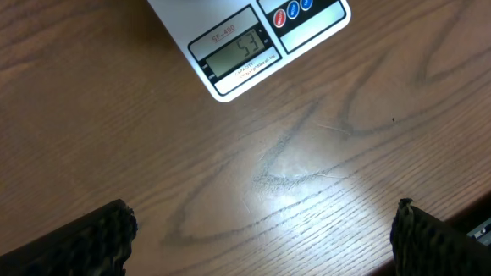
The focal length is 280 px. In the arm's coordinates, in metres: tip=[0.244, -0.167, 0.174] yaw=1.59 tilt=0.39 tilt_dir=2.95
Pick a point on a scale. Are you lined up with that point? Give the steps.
Scale: pixel (245, 19)
Where the gripper would land: (249, 144)
Gap right in the image ≈ -0.006 m
Gap up in the image ≈ 0.115 m
Image right, in the arm's axes = (cos(yaw), sin(yaw)) = (cos(1.59), sin(1.59)) = (-0.019, 1.000)
Image up, in the arm's axes = (-sin(yaw), cos(yaw)) = (-1.000, -0.019)
Move = gap right × image right + gap up × image up = -0.006 × (-0.019, 1.000) + 0.115 × (-1.000, -0.019) = (-0.115, -0.008) m
Target = tip + move = (0.244, -0.167) + (-0.115, -0.008) = (0.129, -0.175) m
Length of the move = √((-0.115)² + (-0.008)²) = 0.115 m
Lined up (within 0.02 m)? 0.115 ≥ 0.02, so no
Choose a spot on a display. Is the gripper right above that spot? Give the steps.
Display: pixel (244, 47)
Where the gripper would land: (249, 144)
Gap right in the image ≈ -0.006 m
Gap up in the image ≈ 0.091 m
Image right, in the arm's axes = (cos(yaw), sin(yaw)) = (cos(1.59), sin(1.59)) = (-0.019, 1.000)
Image up, in the arm's axes = (-sin(yaw), cos(yaw)) = (-1.000, -0.019)
Move = gap right × image right + gap up × image up = -0.006 × (-0.019, 1.000) + 0.091 × (-1.000, -0.019) = (-0.091, -0.008) m
Target = tip + move = (0.244, -0.167) + (-0.091, -0.008) = (0.153, -0.175) m
Length of the move = √((-0.091)² + (-0.008)²) = 0.091 m
Lined up (within 0.02 m)? 0.091 ≥ 0.02, so no
